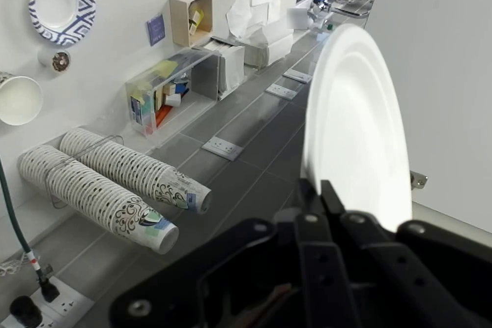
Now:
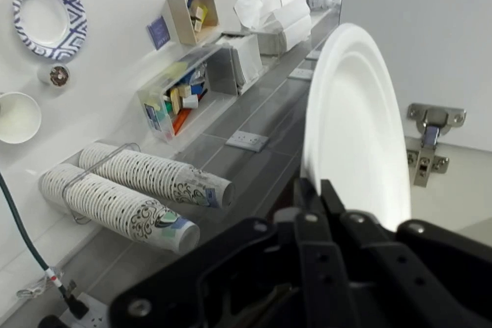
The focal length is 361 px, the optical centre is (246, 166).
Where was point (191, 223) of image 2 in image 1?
[173, 226]
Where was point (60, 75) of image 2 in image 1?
[62, 61]
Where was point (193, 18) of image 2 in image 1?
[190, 21]
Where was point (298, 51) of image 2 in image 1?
[277, 67]
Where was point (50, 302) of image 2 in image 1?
[16, 281]
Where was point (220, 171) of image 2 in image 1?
[196, 176]
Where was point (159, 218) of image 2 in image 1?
[143, 216]
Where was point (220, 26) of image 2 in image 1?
[212, 32]
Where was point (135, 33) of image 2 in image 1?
[135, 27]
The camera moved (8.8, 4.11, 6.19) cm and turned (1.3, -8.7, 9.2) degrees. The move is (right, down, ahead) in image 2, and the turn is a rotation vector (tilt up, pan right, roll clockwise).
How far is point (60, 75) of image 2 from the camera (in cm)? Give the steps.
Same point in image 1: (62, 61)
Lens distortion: small
Without the rotation = (62, 61) rotated by (-1.3, 8.7, -9.2) degrees = (115, 101)
Shift in x = 115 - 60 = 55 px
Pixels from centre = 115 - 246 = -131 px
Depth = (focal length * move right - pixels from centre * move ahead) / shift = (361 * 8.8 - (-131) * 6.19) / 55 = (3176.8 - (-810.89)) / 55 = 3987.69 / 55 = 72.5 cm
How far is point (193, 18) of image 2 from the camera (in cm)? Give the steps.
Same point in image 1: (190, 21)
Lens distortion: small
Without the rotation = (190, 21) rotated by (-1.3, 8.7, -9.2) degrees = (224, 39)
Shift in x = 224 - 193 = 31 px
Pixels from centre = 224 - 246 = -22 px
Depth = (focal length * move right - pixels from centre * move ahead) / shift = (361 * 8.8 - (-22) * 6.19) / 31 = (3176.8 - (-136.18)) / 31 = 3312.98 / 31 = 106.9 cm
